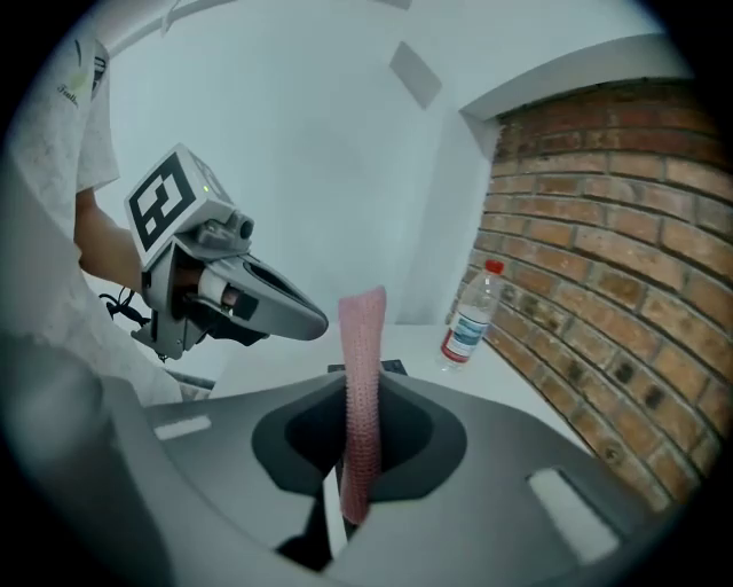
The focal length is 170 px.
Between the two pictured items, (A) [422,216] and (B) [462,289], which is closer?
(A) [422,216]

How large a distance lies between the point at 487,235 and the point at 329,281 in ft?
1.69

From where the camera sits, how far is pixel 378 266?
0.54 meters

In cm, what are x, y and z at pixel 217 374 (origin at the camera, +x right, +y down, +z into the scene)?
(-24.6, 14.3, 21.1)

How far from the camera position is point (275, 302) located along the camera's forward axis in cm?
11.6

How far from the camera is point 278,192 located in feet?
1.45

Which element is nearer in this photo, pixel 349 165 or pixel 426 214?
pixel 349 165

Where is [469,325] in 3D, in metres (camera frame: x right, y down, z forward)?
(0.173, 0.065, 0.267)

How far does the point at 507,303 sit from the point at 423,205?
0.36 m

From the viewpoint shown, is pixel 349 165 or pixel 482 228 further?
pixel 482 228

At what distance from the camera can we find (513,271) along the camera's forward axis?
368mm

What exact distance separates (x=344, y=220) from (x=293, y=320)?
42.3 centimetres

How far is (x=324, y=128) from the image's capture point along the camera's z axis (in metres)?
0.39

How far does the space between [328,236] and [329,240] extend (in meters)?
0.01

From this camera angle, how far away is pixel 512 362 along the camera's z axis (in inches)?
13.18

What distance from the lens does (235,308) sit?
4.02 inches

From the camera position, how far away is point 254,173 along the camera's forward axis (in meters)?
0.41

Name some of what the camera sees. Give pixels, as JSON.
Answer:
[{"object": "pink waffle-textured cloth", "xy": [363, 380]}]
